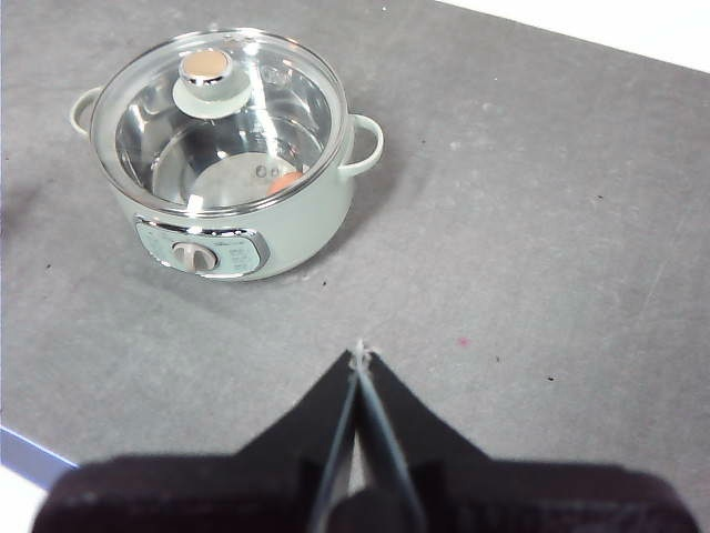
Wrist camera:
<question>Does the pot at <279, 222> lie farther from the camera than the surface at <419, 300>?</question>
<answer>no</answer>
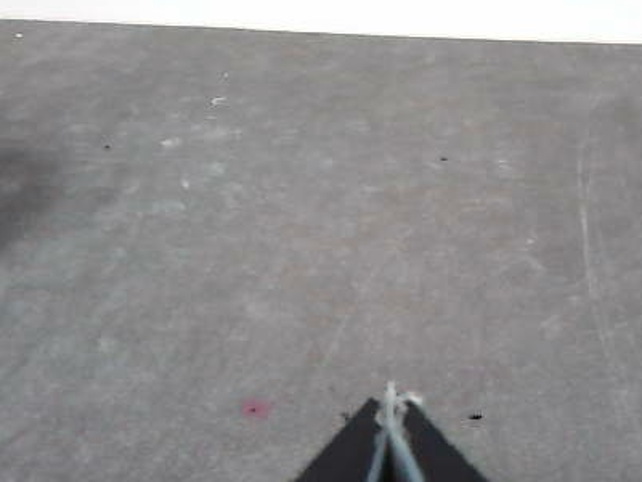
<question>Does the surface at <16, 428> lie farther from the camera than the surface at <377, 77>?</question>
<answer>no</answer>
